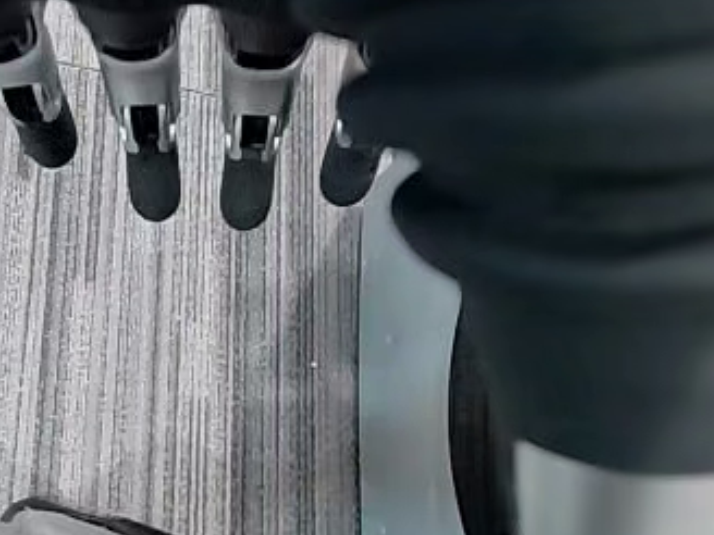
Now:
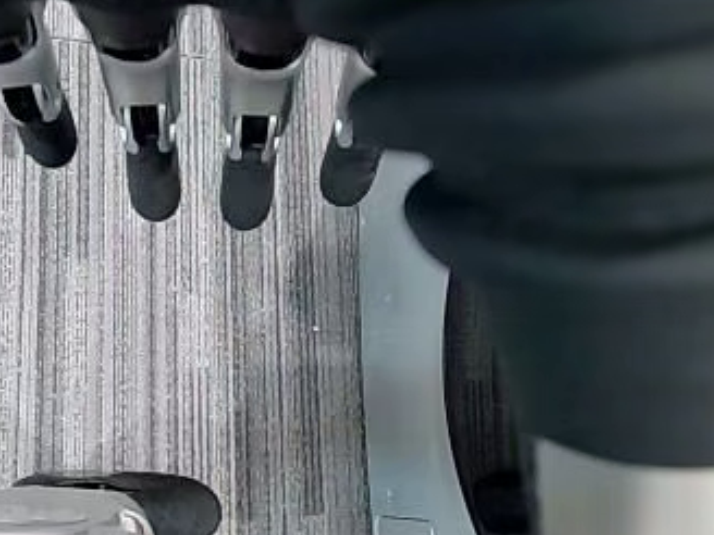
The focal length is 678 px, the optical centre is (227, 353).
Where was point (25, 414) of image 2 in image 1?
[24, 434]
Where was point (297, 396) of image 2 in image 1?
[293, 430]
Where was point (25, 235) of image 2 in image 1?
[33, 256]
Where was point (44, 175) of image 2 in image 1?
[57, 197]
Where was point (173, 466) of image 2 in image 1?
[169, 494]
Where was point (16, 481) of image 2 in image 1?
[14, 503]
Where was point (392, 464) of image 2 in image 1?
[387, 501]
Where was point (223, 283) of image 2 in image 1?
[226, 315]
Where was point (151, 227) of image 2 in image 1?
[158, 254]
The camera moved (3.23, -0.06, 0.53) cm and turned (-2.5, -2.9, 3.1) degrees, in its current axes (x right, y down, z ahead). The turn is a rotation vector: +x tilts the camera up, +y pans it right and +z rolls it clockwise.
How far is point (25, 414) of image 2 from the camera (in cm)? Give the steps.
Same point in image 1: (24, 434)
Lens distortion: small
Corrected for the turn = (24, 434) rotated by (2.5, 2.9, -3.1) degrees = (65, 413)
Shift in x = 65 - 25 = 40 px
Pixels from centre = 65 - 227 = -162 px
Depth = (focal length * move right - pixels from centre * move ahead) / shift = (678 * 3.23 - (-162) * 0.53) / 40 = (2189.94 - (-85.86)) / 40 = 2275.8 / 40 = 56.9 cm
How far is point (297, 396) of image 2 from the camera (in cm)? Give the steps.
Same point in image 1: (293, 430)
Lens distortion: small
Corrected for the turn = (293, 430) rotated by (2.5, 2.9, -3.1) degrees = (331, 396)
Shift in x = 331 - 297 = 34 px
Pixels from centre = 331 - 227 = 104 px
Depth = (focal length * move right - pixels from centre * move ahead) / shift = (678 * 3.23 - 104 * 0.53) / 34 = (2189.94 - 55.12) / 34 = 2134.82 / 34 = 62.8 cm
